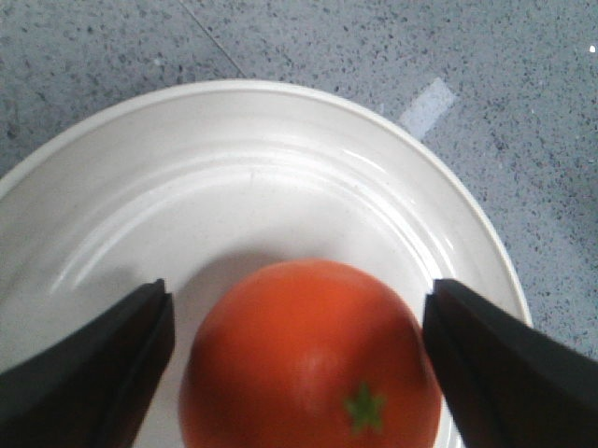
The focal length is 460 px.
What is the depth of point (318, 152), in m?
0.174
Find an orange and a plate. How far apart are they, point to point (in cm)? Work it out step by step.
Orange: at (313, 360), depth ≈ 9.7 cm
Plate: at (252, 188), depth ≈ 16.9 cm
Offset across the image ≈ 4.4 cm
Depth offset = 16.9 - 9.7 = 7.2 cm
Straight-line distance = sqrt(offset across the image^2 + depth offset^2) = sqrt(4.4^2 + 7.2^2) = 8.4 cm
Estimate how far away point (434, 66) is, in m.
0.223
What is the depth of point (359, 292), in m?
0.112
